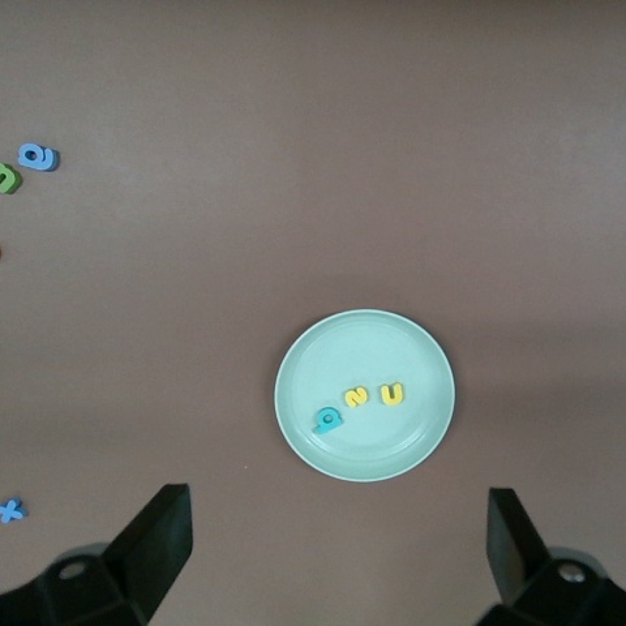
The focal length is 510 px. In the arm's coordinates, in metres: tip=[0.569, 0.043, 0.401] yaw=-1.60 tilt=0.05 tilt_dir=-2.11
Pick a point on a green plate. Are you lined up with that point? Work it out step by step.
Green plate: at (367, 348)
Spot straight below the gripper: (346, 319)
Error right in the picture ≈ 0.022 m
Error up in the picture ≈ -0.035 m
Picture right, in the arm's axes = (cos(yaw), sin(yaw)) = (cos(-1.60), sin(-1.60)) = (-0.029, -1.000)
Picture up, in the arm's axes = (-sin(yaw), cos(yaw)) = (1.000, -0.029)
Move = error right × picture right + error up × picture up = 0.022 × (-0.029, -1.000) + (-0.035) × (1.000, -0.029) = (-0.036, -0.021) m
Goal = tip + move = (0.569, 0.043) + (-0.036, -0.021) = (0.533, 0.022) m
Length of the move = √((-0.036)² + (-0.021)²) = 0.042 m
Lined up (within 0.02 m)? 0.042 ≥ 0.02, so no
